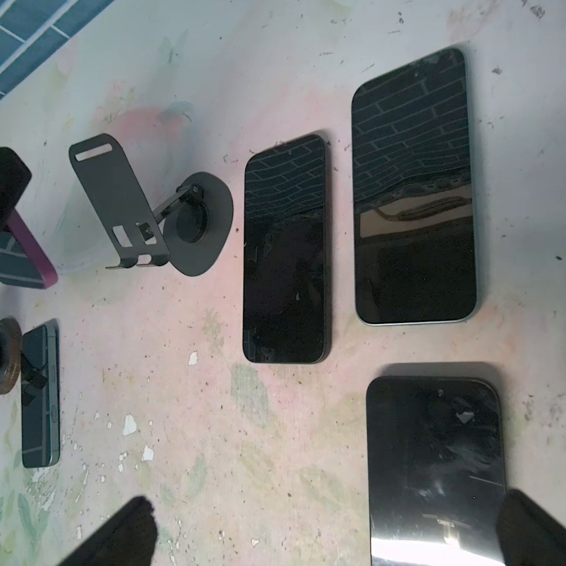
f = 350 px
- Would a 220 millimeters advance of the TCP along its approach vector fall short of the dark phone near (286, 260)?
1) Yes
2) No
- 2
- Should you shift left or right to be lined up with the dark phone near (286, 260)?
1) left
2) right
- 1
